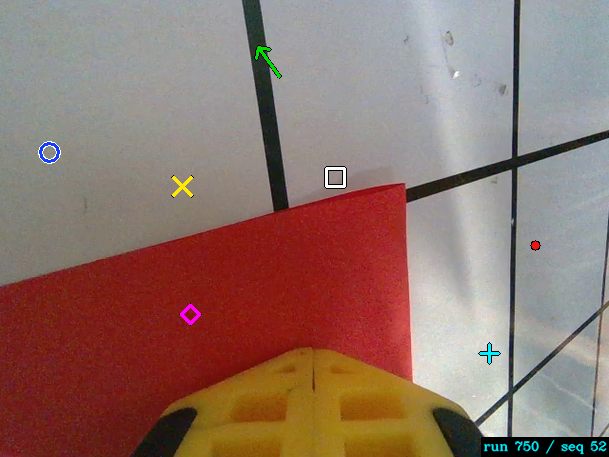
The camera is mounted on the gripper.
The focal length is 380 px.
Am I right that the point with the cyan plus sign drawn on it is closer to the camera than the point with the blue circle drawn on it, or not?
No.
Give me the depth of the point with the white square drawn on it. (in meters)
0.09 meters.
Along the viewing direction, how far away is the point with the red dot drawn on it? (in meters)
0.16 meters.
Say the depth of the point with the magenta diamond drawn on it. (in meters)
0.08 meters.
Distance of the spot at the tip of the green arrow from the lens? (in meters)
0.07 meters.
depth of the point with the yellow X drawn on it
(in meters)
0.07 meters.
